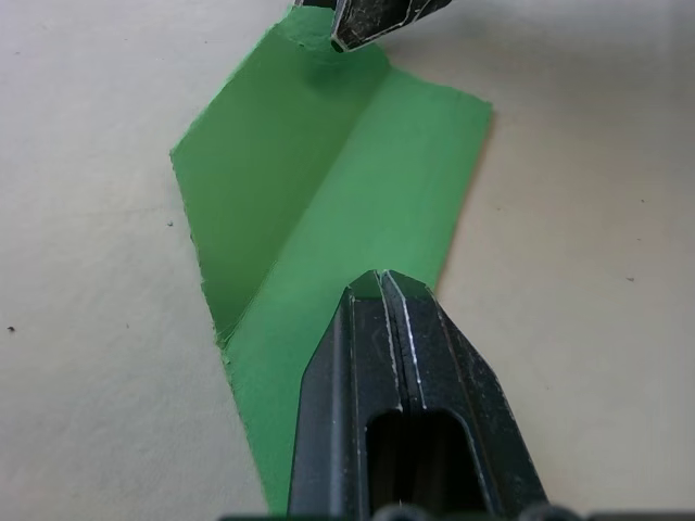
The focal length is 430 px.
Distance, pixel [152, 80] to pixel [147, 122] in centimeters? Approximately 1.9 cm.
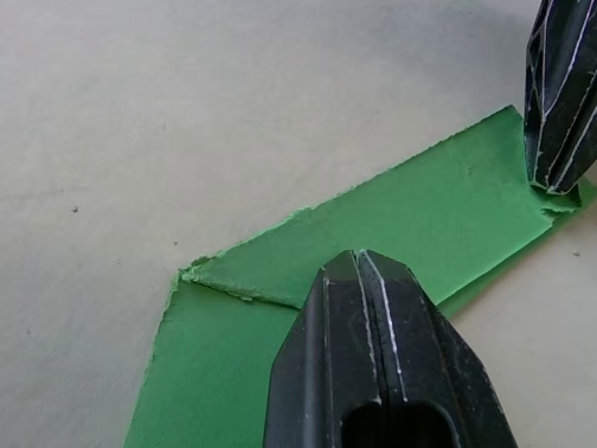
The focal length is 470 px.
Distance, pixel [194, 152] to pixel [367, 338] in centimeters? Approximately 6.7 cm.
